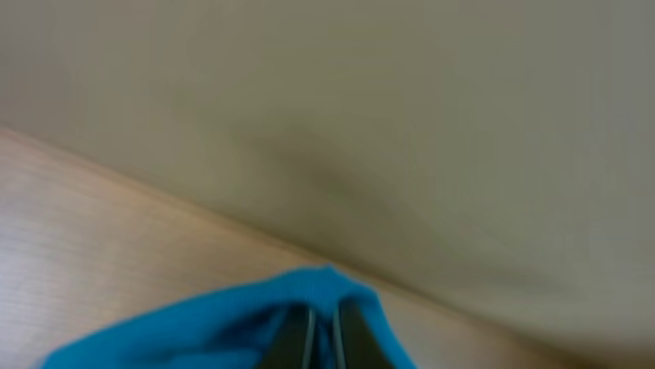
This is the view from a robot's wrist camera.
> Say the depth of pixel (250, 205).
about 39.8 centimeters
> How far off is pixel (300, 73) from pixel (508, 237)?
about 30.8 centimeters
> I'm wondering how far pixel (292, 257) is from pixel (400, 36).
about 35.1 centimeters
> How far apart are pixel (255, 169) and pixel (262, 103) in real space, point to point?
about 8.9 centimeters
